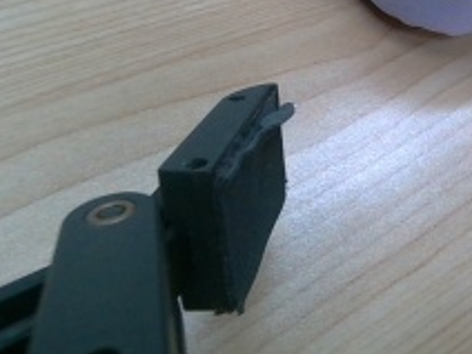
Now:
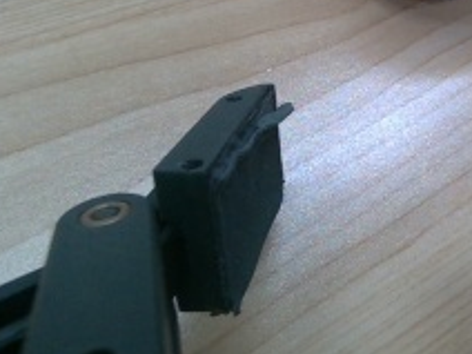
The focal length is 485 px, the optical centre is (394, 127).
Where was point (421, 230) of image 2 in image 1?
[436, 249]
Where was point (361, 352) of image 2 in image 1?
out of view
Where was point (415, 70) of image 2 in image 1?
[427, 102]
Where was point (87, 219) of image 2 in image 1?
on the gripper
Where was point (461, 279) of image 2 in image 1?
out of view
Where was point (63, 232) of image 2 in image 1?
on the gripper
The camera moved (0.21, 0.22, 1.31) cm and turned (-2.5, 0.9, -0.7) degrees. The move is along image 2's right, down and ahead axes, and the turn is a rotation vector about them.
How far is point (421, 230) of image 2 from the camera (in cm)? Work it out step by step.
Same point in image 1: (436, 249)
Lens distortion: small
Without the rotation = (436, 249) rotated by (2.5, -0.9, 0.7) degrees = (427, 227)
Parallax in x = 427 - 421 = 6 px, too small to triangulate
Estimated depth ~ 12.1 cm
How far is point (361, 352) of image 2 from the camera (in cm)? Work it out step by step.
Same point in image 1: out of view, so can't triangulate
Estimated depth ~ 10.4 cm
